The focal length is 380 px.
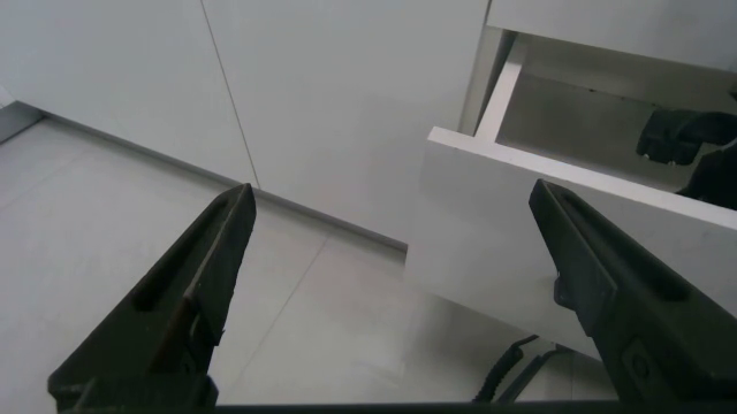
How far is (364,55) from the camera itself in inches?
17.21

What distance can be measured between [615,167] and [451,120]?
23.1 cm

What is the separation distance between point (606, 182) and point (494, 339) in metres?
0.468

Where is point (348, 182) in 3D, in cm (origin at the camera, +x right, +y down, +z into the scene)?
(-3.0, -4.2, 60.2)

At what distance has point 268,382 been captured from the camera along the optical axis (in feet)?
1.984

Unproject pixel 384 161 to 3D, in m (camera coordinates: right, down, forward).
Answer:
(0.025, -0.067, 0.539)

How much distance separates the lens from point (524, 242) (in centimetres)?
30.7

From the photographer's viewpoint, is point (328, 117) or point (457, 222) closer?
point (457, 222)

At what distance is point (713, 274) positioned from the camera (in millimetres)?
252

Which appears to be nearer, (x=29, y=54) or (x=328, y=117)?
(x=328, y=117)

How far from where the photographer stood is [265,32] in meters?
0.475

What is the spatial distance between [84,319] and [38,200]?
1.138 feet

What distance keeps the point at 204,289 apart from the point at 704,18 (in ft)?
1.322

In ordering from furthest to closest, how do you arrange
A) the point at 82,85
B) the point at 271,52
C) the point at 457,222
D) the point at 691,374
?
the point at 82,85, the point at 271,52, the point at 457,222, the point at 691,374

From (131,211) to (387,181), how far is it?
597 millimetres

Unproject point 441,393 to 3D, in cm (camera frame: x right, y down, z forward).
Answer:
(11.9, 29.6, 59.2)

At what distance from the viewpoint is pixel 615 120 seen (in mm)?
540

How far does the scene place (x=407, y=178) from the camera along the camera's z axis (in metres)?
0.543

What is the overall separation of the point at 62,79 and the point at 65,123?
271 mm

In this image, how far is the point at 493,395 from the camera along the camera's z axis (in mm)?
581

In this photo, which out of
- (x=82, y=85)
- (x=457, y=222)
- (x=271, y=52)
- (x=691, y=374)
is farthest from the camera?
(x=82, y=85)

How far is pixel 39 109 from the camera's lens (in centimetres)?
100.2

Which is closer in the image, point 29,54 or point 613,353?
point 613,353
